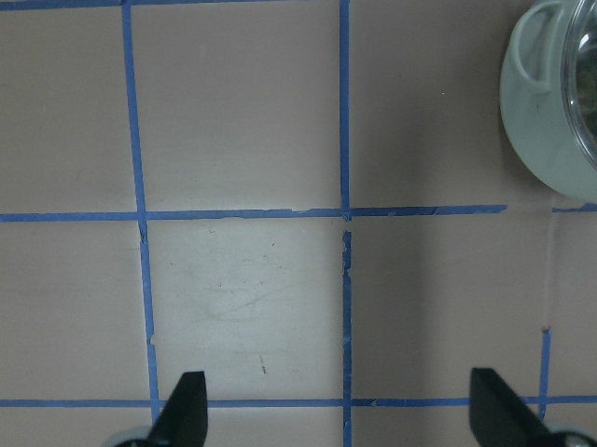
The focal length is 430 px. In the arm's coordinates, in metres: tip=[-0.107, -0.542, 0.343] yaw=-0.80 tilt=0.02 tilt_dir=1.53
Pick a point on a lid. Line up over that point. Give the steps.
Lid: at (579, 74)
Where the gripper would land: (317, 244)
Offset right in the picture: about 0.223 m
Offset up in the picture: about 0.160 m
Picture right, in the arm's axes = (cos(yaw), sin(yaw)) = (cos(-0.80), sin(-0.80)) = (0.697, -0.717)
Picture up, in the arm's axes = (-sin(yaw), cos(yaw)) = (0.717, 0.697)
Move = offset right * picture right + offset up * picture up = 0.223 * (0.697, -0.717) + 0.160 * (0.717, 0.697) = (0.270, -0.048) m
Target = tip + move = (-0.107, -0.542) + (0.270, -0.048) = (0.163, -0.590) m
Distance to move = sqrt(0.270^2 + (-0.048)^2) = 0.274 m
Lined up before the move (within 0.02 m)? 0.274 >= 0.02, so no
